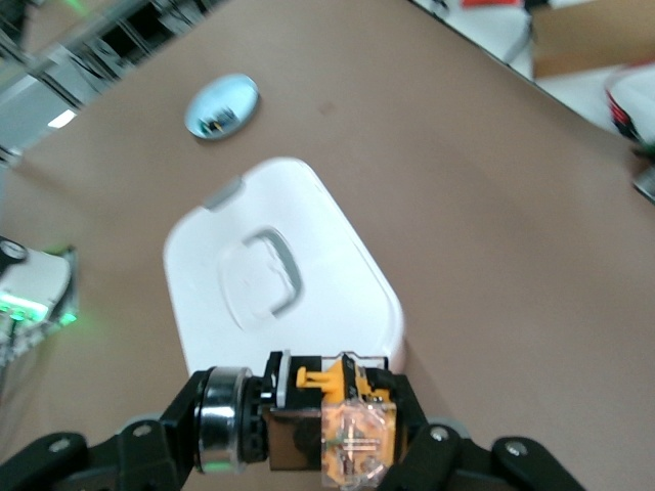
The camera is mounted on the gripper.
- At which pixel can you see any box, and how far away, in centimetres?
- [276, 281], 44.8 centimetres
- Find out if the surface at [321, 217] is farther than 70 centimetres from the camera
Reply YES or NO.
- NO
